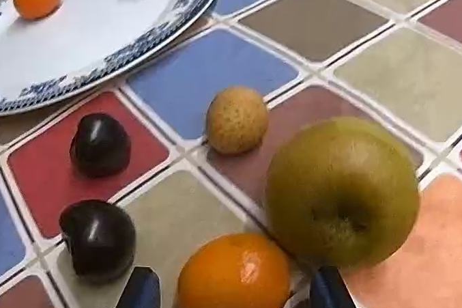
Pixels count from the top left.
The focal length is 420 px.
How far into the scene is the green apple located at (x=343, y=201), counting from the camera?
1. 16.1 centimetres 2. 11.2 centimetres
2.
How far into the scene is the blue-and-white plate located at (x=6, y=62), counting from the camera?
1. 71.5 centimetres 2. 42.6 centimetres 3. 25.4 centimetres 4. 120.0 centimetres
3.
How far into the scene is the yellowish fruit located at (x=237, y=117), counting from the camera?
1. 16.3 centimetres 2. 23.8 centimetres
1.
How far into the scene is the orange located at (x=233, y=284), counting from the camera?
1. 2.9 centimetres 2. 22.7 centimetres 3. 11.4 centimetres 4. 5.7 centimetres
3.
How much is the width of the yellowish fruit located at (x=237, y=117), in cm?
2.5 centimetres.
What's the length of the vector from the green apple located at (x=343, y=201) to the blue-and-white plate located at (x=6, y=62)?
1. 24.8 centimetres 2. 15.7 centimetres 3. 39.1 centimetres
1.
